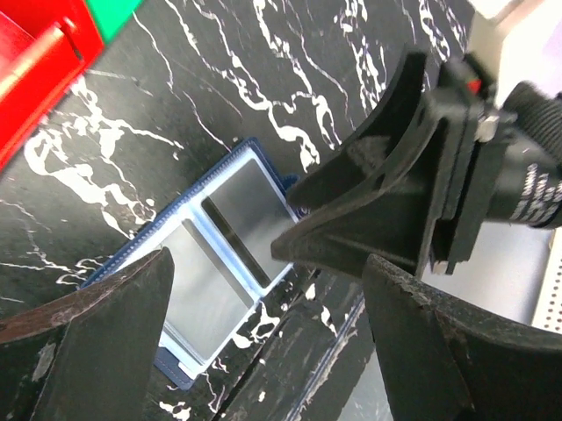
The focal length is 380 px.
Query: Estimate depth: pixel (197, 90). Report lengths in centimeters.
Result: Depth: 26.1 centimeters.
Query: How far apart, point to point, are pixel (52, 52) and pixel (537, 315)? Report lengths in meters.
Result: It comes to 0.793 meters.
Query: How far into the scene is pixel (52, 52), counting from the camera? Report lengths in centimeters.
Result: Close to 16.9 centimeters.
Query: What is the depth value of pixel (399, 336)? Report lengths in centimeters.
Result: Close to 10.6 centimeters.
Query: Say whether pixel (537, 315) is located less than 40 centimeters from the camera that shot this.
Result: no
